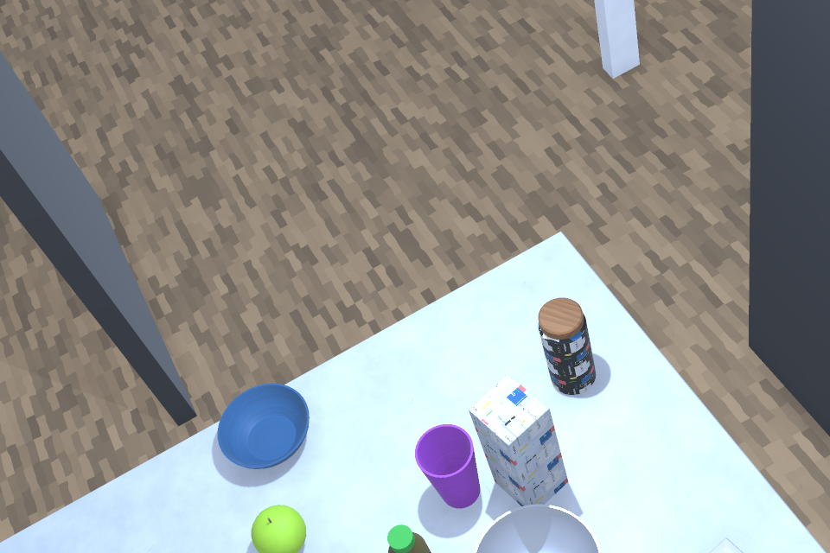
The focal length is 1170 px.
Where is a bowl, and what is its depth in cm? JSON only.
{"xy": [264, 426], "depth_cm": 161.7}
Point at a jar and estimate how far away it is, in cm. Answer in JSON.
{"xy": [566, 346], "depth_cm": 144.4}
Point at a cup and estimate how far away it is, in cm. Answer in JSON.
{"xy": [447, 458], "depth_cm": 148.1}
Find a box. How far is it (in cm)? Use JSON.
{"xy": [520, 442], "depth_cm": 132.4}
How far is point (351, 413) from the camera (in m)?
1.603
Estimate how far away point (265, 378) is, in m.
2.460
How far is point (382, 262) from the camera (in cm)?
257.7
